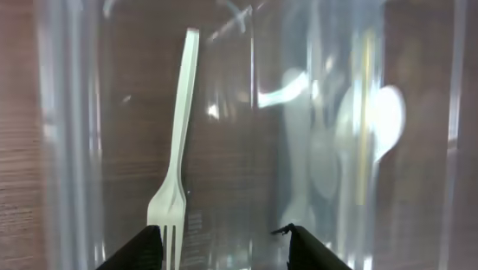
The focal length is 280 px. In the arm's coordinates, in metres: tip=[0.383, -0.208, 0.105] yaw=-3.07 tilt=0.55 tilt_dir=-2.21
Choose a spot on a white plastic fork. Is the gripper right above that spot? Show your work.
White plastic fork: at (168, 202)
Where the gripper would land: (166, 177)
Error right in the picture ≈ 0.001 m
Error up in the picture ≈ -0.018 m
Picture right, in the arm's axes = (cos(yaw), sin(yaw)) = (cos(-3.07), sin(-3.07)) = (-0.997, -0.072)
Picture up, in the arm's axes = (-sin(yaw), cos(yaw)) = (0.072, -0.997)
Move = error right · picture right + error up · picture up = 0.001 · (-0.997, -0.072) + (-0.018) · (0.072, -0.997) = (-0.002, 0.018) m
New position = tip + move = (0.383, -0.208) + (-0.002, 0.018) = (0.381, -0.190) m
Length of the move = √((-0.002)² + 0.018²) = 0.018 m
Lined up (within 0.02 m)? 0.018 < 0.02, so yes
